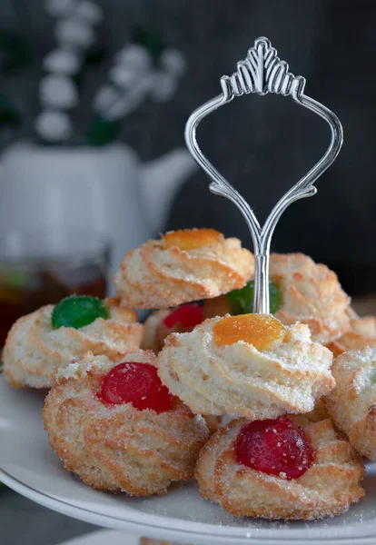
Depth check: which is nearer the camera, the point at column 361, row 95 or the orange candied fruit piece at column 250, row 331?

orange candied fruit piece at column 250, row 331

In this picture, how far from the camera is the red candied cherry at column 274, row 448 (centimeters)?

29.3

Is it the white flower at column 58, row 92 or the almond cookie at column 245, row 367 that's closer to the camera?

almond cookie

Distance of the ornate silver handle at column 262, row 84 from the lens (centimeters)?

31.7

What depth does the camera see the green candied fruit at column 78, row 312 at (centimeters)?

36.8

